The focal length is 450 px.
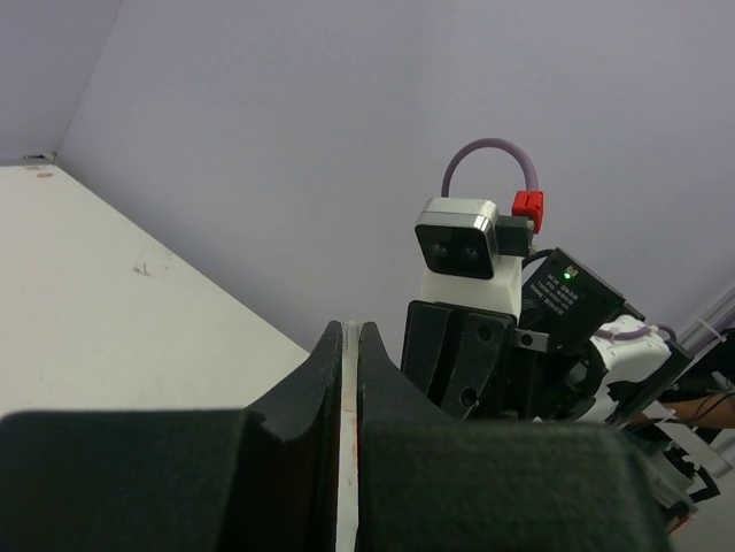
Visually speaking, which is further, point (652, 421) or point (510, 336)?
point (652, 421)

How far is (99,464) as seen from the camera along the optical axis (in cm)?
3.2

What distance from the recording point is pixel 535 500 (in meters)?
0.03

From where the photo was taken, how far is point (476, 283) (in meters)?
0.25

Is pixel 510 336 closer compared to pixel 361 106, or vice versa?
pixel 510 336

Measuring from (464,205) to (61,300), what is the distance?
51.0 centimetres

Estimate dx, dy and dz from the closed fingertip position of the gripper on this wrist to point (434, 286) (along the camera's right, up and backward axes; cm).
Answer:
(4.3, 2.0, -11.2)

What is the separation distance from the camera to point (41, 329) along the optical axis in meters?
0.47

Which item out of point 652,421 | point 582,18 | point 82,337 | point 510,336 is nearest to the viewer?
point 510,336

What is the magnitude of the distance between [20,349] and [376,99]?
55.0 centimetres

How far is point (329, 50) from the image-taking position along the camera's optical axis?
0.68 m

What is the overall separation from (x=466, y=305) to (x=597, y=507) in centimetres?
22.4

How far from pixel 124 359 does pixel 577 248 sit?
64.0 cm

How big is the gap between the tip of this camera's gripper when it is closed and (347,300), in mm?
630

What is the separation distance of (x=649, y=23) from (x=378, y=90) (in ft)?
1.23

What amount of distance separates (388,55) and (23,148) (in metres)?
0.60

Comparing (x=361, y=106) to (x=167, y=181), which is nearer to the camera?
(x=361, y=106)

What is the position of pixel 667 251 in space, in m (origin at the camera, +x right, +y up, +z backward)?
(0.440, 0.042, -0.666)

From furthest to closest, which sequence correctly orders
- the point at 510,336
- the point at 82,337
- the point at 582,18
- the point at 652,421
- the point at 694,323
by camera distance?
1. the point at 652,421
2. the point at 694,323
3. the point at 582,18
4. the point at 82,337
5. the point at 510,336

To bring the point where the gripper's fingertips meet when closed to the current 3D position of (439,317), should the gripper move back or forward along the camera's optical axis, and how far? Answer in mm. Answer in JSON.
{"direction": "forward", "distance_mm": 93}

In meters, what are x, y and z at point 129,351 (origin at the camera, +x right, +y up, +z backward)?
(-0.290, -0.085, -0.525)

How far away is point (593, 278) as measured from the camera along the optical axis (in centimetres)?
28.3

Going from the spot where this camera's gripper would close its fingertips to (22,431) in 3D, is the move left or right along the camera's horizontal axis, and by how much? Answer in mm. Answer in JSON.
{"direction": "left", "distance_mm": 19}

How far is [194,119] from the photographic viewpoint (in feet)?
2.41

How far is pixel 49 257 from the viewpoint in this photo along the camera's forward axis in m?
0.57

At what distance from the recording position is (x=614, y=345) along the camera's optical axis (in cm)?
43.4

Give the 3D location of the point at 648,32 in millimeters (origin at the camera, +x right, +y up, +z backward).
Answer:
(368, 331, -595)
